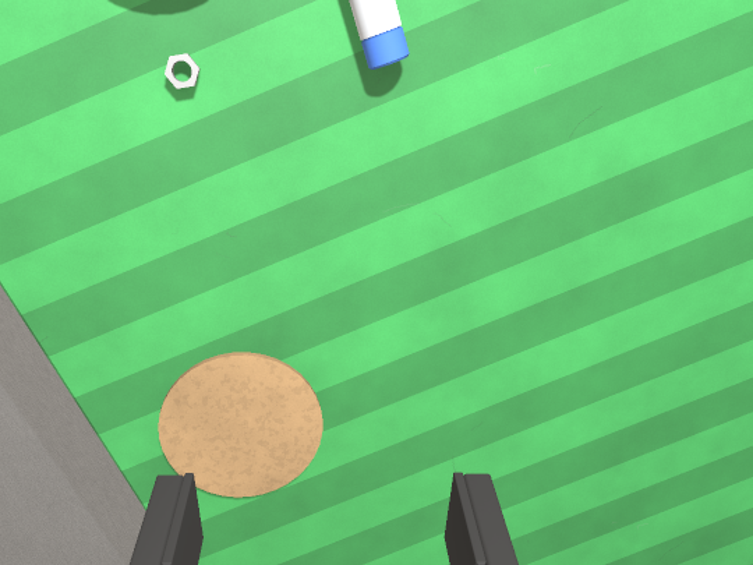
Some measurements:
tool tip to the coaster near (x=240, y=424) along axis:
15.1 centimeters
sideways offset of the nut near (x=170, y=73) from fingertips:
6.4 centimeters left
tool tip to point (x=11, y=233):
21.6 centimeters
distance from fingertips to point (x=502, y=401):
22.5 centimeters
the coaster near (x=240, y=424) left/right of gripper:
left
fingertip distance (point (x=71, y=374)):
20.9 centimeters
